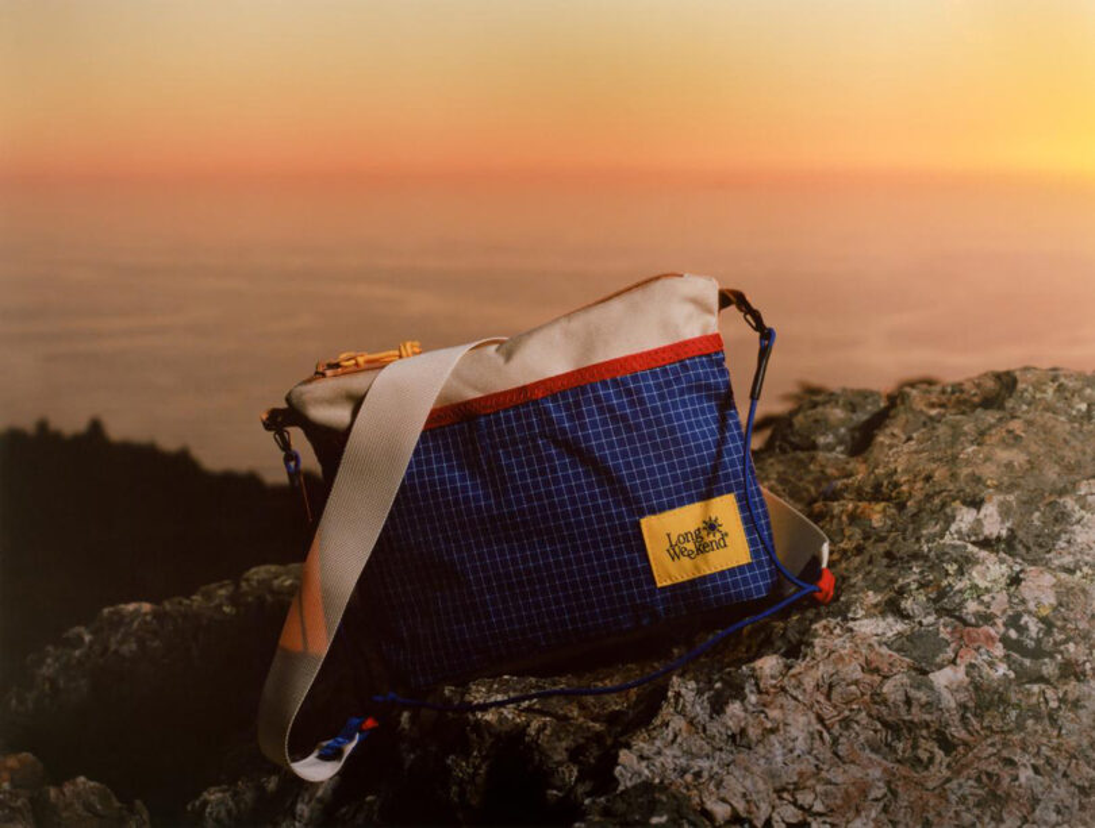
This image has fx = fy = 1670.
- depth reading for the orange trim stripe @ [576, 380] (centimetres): 103.0
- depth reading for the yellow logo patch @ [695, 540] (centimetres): 102.8
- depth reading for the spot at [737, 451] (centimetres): 104.4
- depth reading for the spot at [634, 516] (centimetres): 102.7
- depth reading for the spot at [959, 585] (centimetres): 101.6
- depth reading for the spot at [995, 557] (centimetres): 103.4
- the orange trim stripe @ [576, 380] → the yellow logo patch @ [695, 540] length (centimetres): 12.3
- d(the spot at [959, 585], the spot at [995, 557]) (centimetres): 3.6
